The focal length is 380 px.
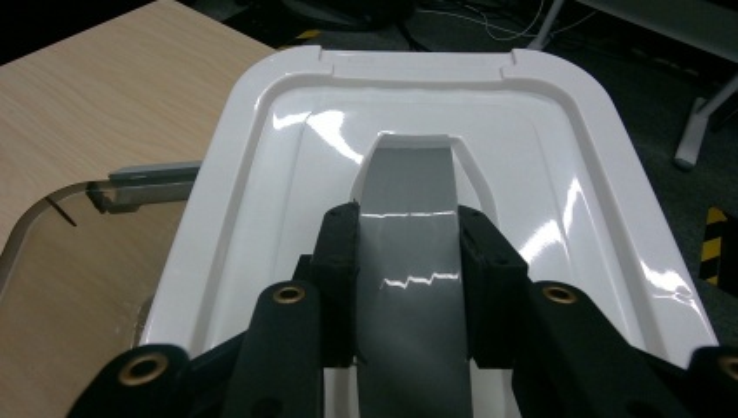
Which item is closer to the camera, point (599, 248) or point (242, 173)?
point (599, 248)

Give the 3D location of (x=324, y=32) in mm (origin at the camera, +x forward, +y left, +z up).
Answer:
(1761, 204, 824)

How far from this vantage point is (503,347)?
7.5cm

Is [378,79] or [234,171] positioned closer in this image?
[234,171]

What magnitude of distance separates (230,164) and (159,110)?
1.351 ft

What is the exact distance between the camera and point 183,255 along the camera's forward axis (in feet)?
0.335

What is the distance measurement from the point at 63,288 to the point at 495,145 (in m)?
0.300

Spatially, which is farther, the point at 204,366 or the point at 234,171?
the point at 234,171

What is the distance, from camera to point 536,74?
0.537 feet

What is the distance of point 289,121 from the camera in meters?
0.164

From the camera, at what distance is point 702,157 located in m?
1.466

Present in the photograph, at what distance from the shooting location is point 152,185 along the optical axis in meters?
0.257

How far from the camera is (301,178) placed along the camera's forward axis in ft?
0.458

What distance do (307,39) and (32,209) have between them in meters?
1.676

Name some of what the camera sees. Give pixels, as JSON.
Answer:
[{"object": "white lid", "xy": [418, 175]}]

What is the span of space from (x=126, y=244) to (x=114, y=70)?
347 millimetres

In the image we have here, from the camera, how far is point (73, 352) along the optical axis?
0.300 metres

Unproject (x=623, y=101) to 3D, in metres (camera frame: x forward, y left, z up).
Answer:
(1.638, -1.116, 0.466)
